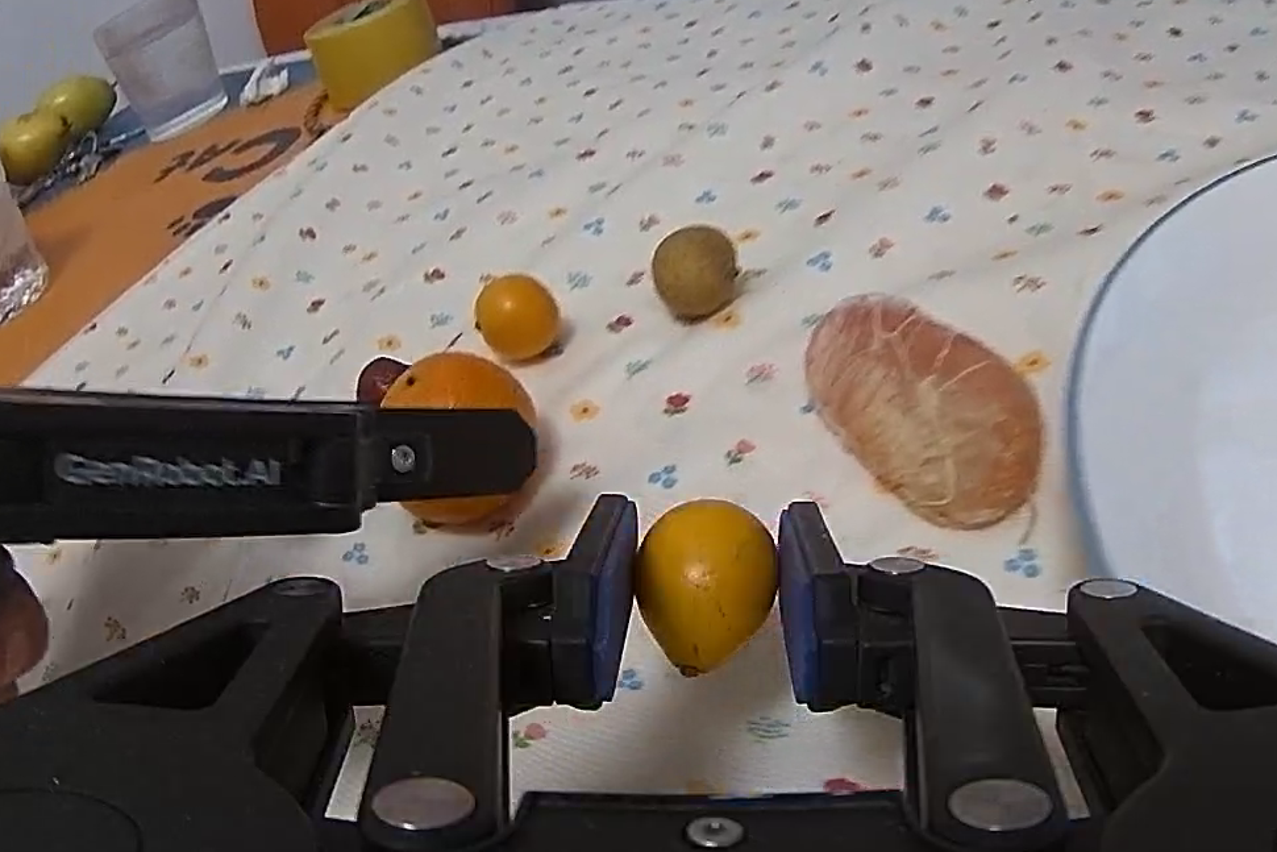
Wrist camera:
Input: Viewing this image upside down (turned, not mirrored), which side of the peeled pomelo segment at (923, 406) is the orange citrus fruit at (462, 382) on, left or right?
Output: right
Input: Suppose the peeled pomelo segment gets bumped rightward in the photo. Does that move it toward the centre?
Output: no
Input: To centre the round white ceramic plate at (1252, 453) in the frame, would a right or left pan of the camera help?
Output: right
